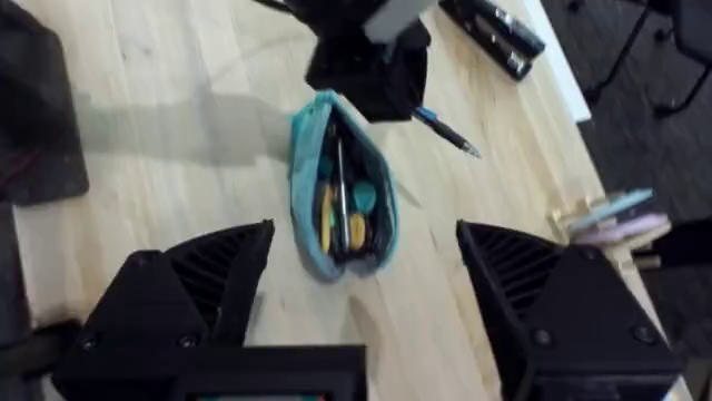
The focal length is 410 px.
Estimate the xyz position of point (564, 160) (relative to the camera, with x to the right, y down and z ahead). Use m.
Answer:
(0.321, -0.053, 0.642)

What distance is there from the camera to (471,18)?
63.6 centimetres

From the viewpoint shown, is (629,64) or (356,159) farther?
(629,64)

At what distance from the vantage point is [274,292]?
0.473 m

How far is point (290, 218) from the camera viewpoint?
1.642 ft

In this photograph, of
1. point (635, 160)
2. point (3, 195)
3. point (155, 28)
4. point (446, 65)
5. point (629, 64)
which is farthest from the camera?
point (629, 64)

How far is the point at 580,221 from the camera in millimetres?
543

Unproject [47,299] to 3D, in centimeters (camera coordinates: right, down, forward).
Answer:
(-31.8, 10.6, 41.2)

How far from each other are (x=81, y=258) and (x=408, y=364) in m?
0.384

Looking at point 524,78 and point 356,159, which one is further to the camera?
point 524,78

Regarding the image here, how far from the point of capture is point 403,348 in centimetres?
49.7

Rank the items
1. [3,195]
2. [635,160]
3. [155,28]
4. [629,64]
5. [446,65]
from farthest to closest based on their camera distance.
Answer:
[629,64] > [635,160] > [446,65] > [155,28] > [3,195]

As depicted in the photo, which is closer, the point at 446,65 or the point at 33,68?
the point at 33,68

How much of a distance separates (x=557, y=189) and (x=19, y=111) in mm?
683

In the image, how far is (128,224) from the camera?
44.9cm

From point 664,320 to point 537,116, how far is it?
4.681ft

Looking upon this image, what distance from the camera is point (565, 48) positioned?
6.125 ft

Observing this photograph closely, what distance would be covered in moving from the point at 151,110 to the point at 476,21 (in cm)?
48.6

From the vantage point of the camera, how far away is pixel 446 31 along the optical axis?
646 mm

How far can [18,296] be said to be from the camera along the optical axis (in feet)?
1.303

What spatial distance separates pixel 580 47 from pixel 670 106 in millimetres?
496

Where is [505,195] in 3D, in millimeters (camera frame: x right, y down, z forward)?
(211, 1, 595)

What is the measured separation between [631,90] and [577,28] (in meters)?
0.384
